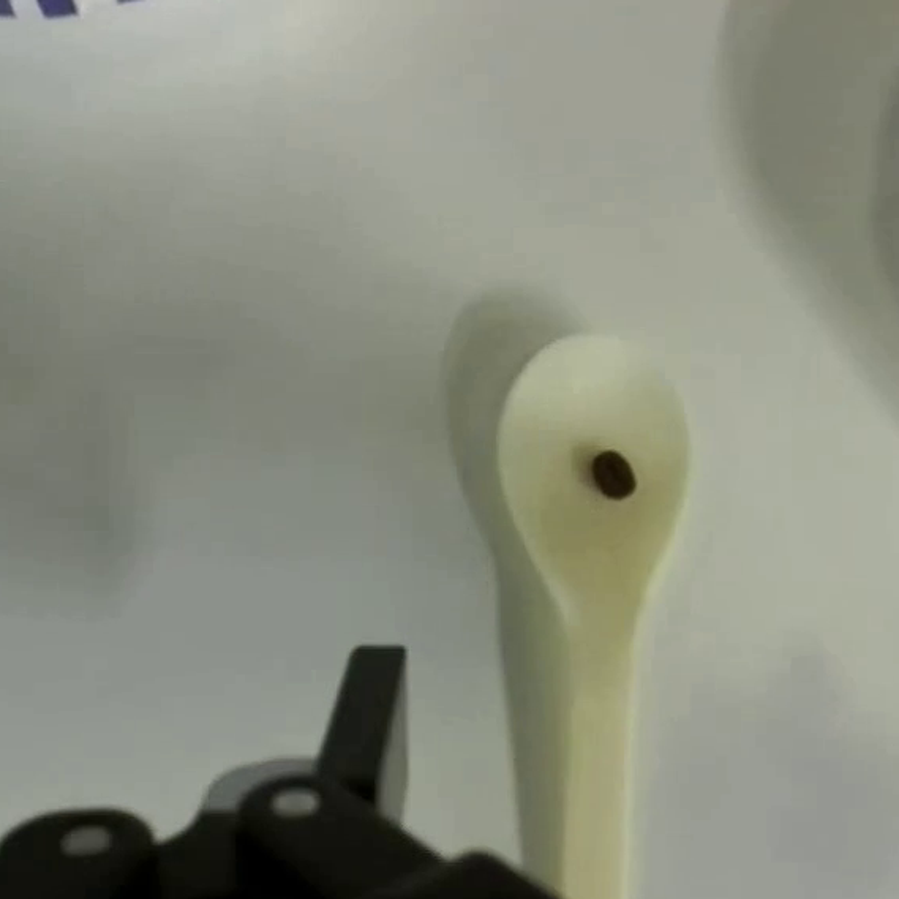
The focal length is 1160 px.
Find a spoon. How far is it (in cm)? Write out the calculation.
Location: (602, 594)
Edges: (548, 302), (633, 835)
Span in the image = sqrt((633 - 548)^2 + (835 - 302)^2) = 540 px
Real span ≈ 10.2 cm
Depth = focal length * real span / span in the image = 1160 * 10.2 / 540 = 21.9 cm
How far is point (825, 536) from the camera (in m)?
0.228
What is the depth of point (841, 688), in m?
0.222
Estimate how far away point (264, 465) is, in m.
0.206
